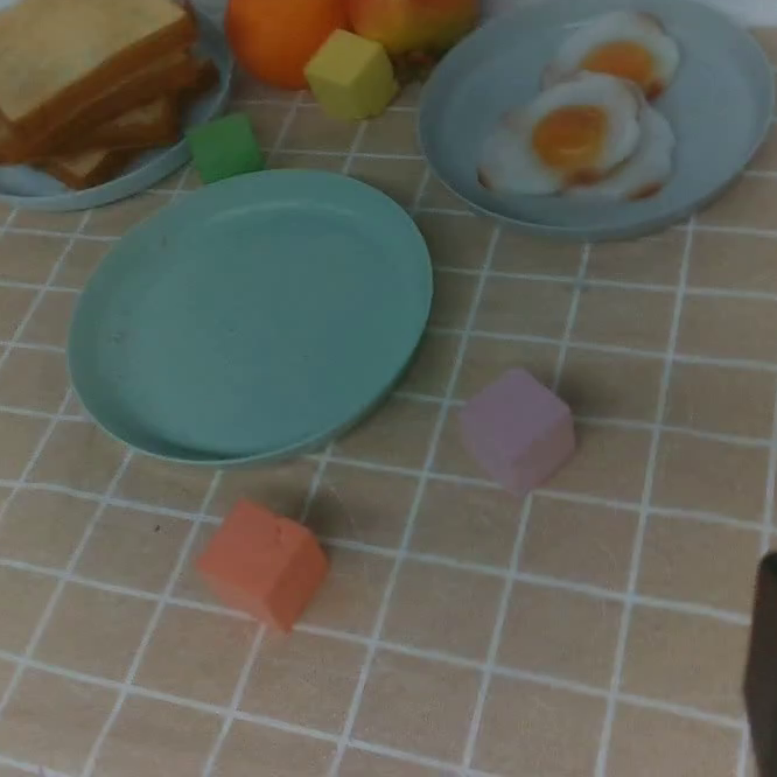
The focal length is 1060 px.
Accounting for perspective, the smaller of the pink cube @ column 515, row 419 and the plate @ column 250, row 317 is the pink cube.
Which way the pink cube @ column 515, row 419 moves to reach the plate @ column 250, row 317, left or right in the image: left.
